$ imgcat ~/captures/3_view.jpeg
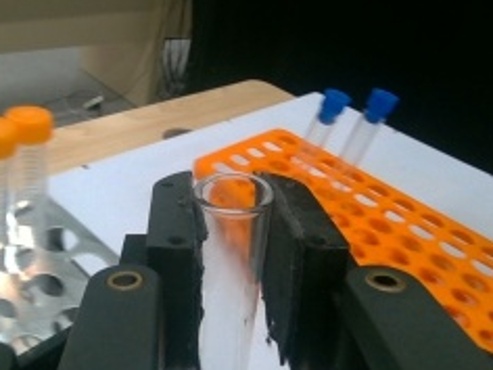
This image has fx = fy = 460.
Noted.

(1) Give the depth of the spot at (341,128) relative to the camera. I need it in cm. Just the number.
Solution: 59
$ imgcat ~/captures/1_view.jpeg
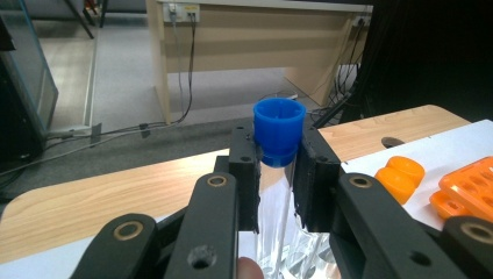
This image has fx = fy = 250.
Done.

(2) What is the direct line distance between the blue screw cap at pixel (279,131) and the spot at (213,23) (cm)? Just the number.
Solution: 139
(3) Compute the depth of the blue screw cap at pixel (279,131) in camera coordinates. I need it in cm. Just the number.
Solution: 9
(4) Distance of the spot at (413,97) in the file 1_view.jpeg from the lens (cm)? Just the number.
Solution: 128
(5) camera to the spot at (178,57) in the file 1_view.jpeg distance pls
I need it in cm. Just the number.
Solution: 136
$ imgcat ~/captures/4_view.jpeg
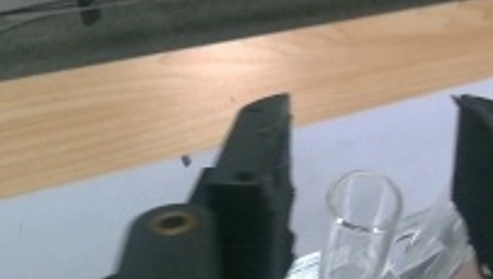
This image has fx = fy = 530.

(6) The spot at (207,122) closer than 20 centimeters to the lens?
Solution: No
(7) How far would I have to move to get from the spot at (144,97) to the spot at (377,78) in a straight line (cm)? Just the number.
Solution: 15
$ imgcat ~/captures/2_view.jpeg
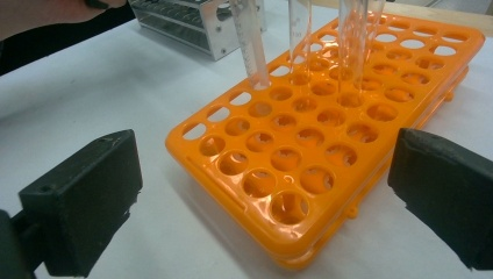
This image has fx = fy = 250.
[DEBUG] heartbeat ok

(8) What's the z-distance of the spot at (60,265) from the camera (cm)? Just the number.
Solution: 6
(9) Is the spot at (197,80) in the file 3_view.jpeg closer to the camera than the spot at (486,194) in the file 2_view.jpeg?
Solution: No
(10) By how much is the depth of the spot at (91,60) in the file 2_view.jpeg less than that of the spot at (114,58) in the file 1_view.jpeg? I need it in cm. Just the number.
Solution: 196
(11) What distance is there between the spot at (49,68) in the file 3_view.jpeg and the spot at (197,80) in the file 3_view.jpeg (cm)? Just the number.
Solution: 108
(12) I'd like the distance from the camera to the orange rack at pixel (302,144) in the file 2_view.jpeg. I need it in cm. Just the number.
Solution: 16
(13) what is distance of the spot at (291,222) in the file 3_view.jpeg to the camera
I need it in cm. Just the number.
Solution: 9
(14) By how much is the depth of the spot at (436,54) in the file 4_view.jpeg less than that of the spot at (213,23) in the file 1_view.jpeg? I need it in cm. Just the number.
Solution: 97
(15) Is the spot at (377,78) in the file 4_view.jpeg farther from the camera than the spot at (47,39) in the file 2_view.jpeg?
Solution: No
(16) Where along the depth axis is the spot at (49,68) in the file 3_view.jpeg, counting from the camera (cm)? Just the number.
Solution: 223
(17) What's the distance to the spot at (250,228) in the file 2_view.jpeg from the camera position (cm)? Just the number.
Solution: 13
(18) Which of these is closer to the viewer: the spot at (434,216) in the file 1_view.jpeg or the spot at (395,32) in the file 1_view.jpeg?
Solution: spot at (434,216) in the file 1_view.jpeg
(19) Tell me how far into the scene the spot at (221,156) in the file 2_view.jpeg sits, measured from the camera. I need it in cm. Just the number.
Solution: 16
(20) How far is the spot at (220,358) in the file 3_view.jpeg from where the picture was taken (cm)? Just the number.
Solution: 10
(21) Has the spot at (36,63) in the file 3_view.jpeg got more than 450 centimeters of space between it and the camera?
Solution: No
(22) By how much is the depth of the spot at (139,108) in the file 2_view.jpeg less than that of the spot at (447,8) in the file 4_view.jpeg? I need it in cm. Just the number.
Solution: 10
